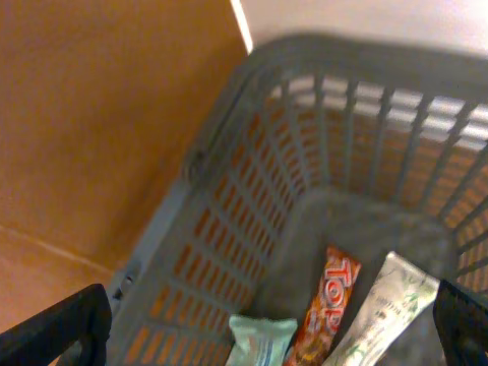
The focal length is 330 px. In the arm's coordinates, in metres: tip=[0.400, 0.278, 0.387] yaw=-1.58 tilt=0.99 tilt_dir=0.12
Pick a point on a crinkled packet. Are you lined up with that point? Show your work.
Crinkled packet: at (306, 349)
Spot straight below the gripper: (326, 354)
Gap right in the picture ≈ -0.024 m
Gap up in the picture ≈ 0.006 m
Picture right, in the arm's axes = (cos(yaw), sin(yaw)) = (cos(-1.58), sin(-1.58)) = (-0.009, -1.000)
Picture up, in the arm's axes = (-sin(yaw), cos(yaw)) = (1.000, -0.009)
Move = gap right · picture right + gap up · picture up = -0.024 · (-0.009, -1.000) + 0.006 · (1.000, -0.009) = (0.006, 0.024) m
Goal = tip + move = (0.400, 0.278) + (0.006, 0.024) = (0.406, 0.302) m
Distance to move = √(0.006² + 0.024²) = 0.025 m
Lined up (within 0.02 m)? 0.025 ≥ 0.02, so no
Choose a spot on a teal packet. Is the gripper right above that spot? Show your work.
Teal packet: at (263, 334)
Spot straight below the gripper: (326, 354)
Gap right in the picture ≈ -0.073 m
Gap up in the picture ≈ 0.020 m
Picture right, in the arm's axes = (cos(yaw), sin(yaw)) = (cos(-1.58), sin(-1.58)) = (-0.009, -1.000)
Picture up, in the arm's axes = (-sin(yaw), cos(yaw)) = (1.000, -0.009)
Move = gap right · picture right + gap up · picture up = -0.073 · (-0.009, -1.000) + 0.020 · (1.000, -0.009) = (0.021, 0.073) m
Goal = tip + move = (0.400, 0.278) + (0.021, 0.073) = (0.421, 0.351) m
Distance to move = √(0.021² + 0.073²) = 0.076 m
Lined up (within 0.02 m)? 0.076 ≥ 0.02, so no
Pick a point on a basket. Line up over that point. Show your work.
Basket: at (378, 148)
Spot straight below the gripper: (326, 354)
Gap right in the picture ≈ 0.080 m
Gap up in the picture ≈ 0.212 m
Picture right, in the arm's axes = (cos(yaw), sin(yaw)) = (cos(-1.58), sin(-1.58)) = (-0.009, -1.000)
Picture up, in the arm's axes = (-sin(yaw), cos(yaw)) = (1.000, -0.009)
Move = gap right · picture right + gap up · picture up = 0.080 · (-0.009, -1.000) + 0.212 · (1.000, -0.009) = (0.211, -0.082) m
Goal = tip + move = (0.400, 0.278) + (0.211, -0.082) = (0.611, 0.196) m
Distance to move = √(0.211² + (-0.082)²) = 0.226 m
Lined up already (within 0.02 m)? 0.226 ≥ 0.02, so no
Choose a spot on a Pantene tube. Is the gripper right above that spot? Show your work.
Pantene tube: at (406, 288)
Spot straight below the gripper: (326, 354)
Gap right in the picture ≈ 0.101 m
Gap up in the picture ≈ 0.072 m
Picture right, in the arm's axes = (cos(yaw), sin(yaw)) = (cos(-1.58), sin(-1.58)) = (-0.009, -1.000)
Picture up, in the arm's axes = (-sin(yaw), cos(yaw)) = (1.000, -0.009)
Move = gap right · picture right + gap up · picture up = 0.101 · (-0.009, -1.000) + 0.072 · (1.000, -0.009) = (0.071, -0.102) m
Goal = tip + move = (0.400, 0.278) + (0.071, -0.102) = (0.471, 0.176) m
Distance to move = √(0.071² + (-0.102)²) = 0.124 m
Lined up (within 0.02 m)? 0.124 ≥ 0.02, so no
